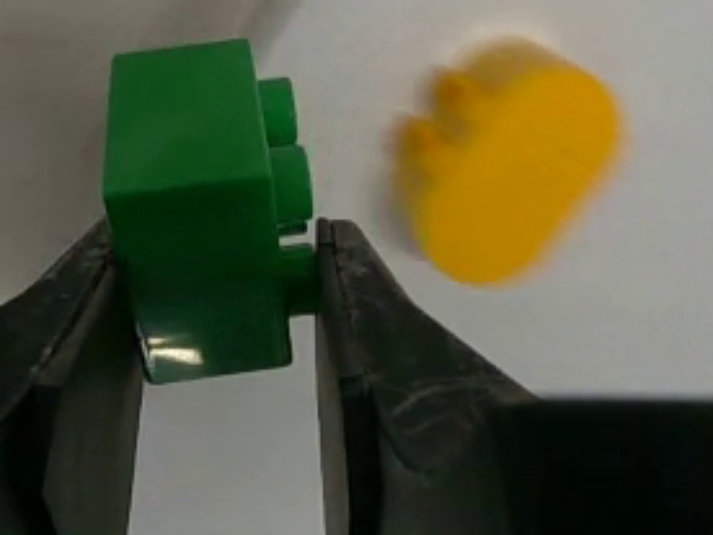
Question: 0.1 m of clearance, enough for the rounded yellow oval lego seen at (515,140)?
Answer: yep

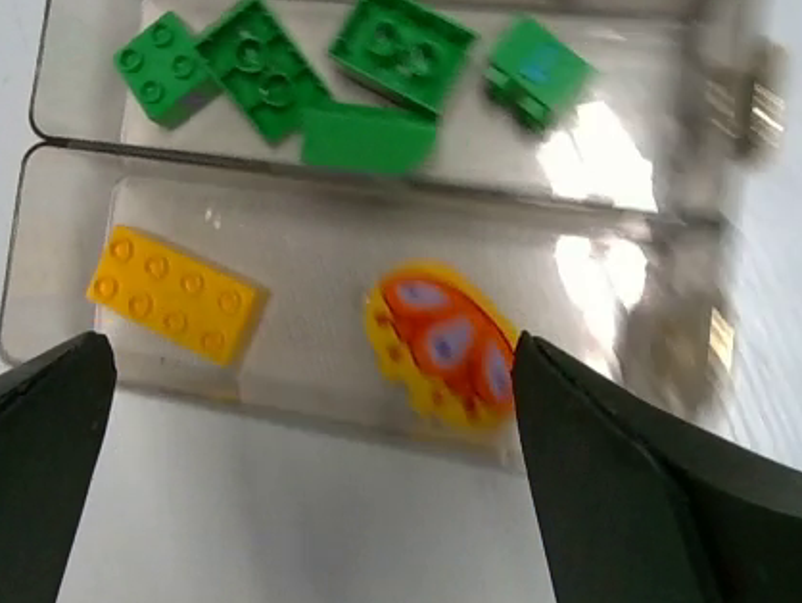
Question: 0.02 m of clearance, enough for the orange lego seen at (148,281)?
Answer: nope

